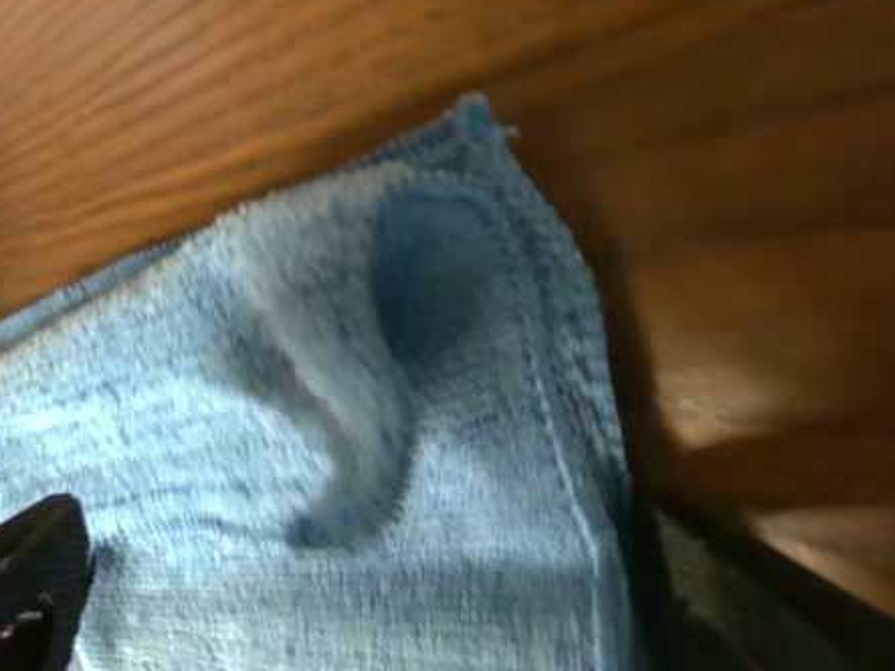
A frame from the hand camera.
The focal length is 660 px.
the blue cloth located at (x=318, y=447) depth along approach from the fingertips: 2.2cm
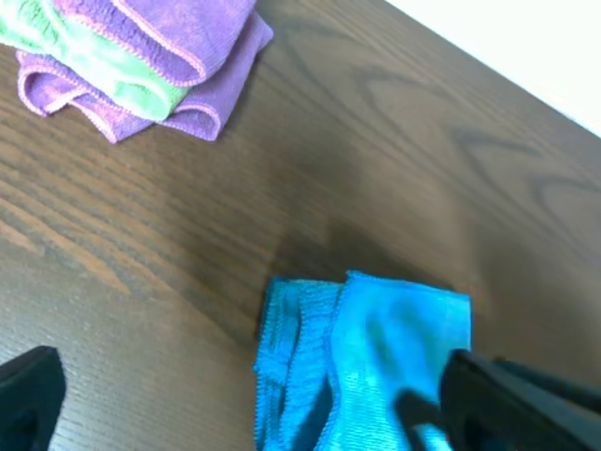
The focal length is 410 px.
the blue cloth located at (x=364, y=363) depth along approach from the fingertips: 10.7cm
